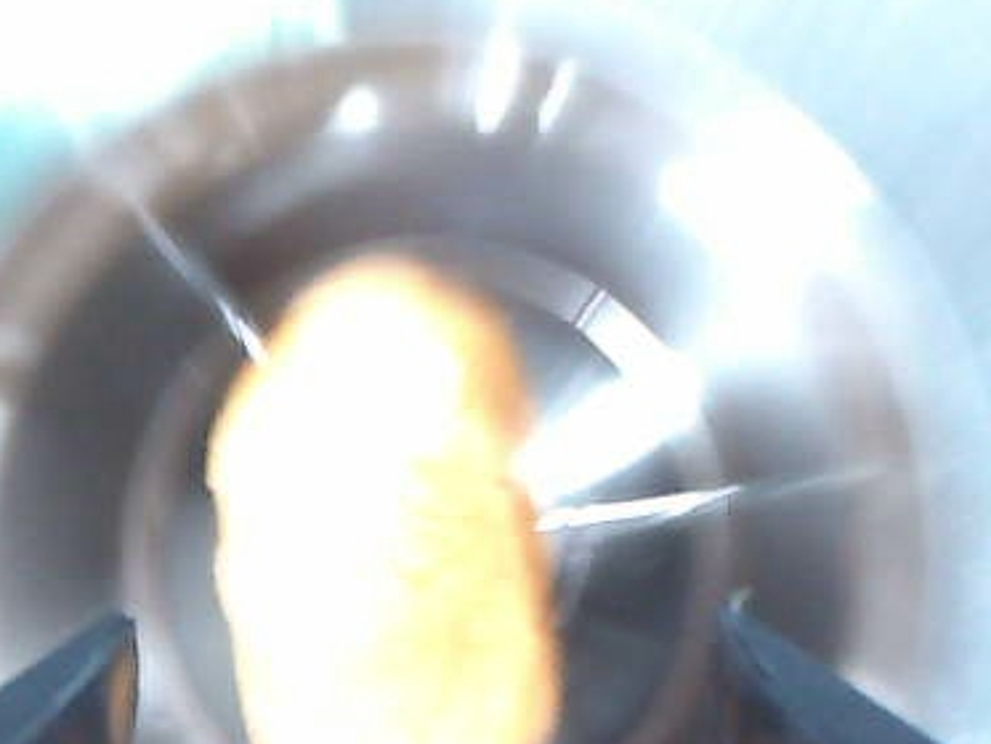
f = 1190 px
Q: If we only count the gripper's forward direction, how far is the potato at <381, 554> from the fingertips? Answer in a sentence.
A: Ignoring sideways offset, the potato at <381, 554> is ahead of the fingertips along the gripper's axis by 45 millimeters.
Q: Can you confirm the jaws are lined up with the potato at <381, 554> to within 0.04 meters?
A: Yep
